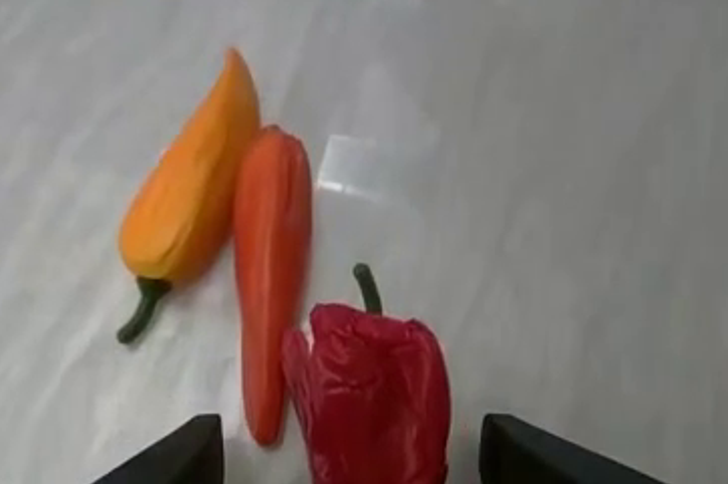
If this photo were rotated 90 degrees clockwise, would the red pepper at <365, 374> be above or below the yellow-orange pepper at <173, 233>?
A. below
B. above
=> A.
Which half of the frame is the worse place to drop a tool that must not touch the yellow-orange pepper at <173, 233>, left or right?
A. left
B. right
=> A.
